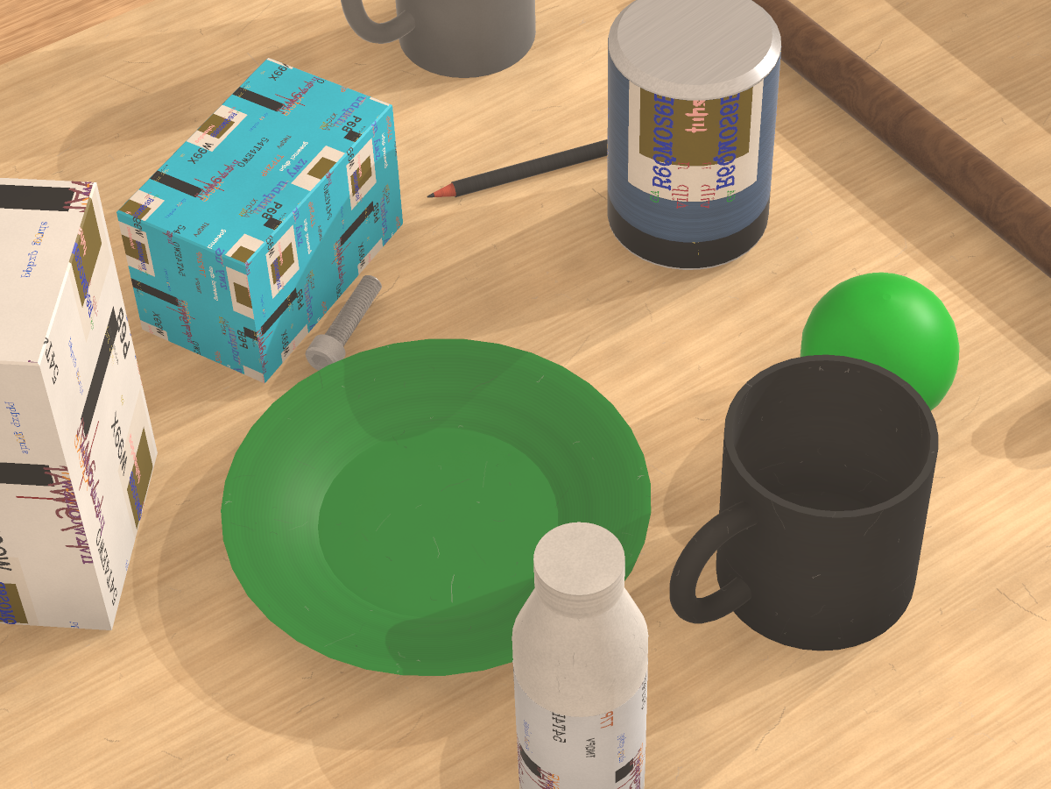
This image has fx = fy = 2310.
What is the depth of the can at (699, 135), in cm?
100.2
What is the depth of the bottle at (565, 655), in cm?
77.6
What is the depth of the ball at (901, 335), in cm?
94.8
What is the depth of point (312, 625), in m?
0.902
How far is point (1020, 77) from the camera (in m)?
1.127
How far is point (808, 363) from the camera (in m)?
0.896
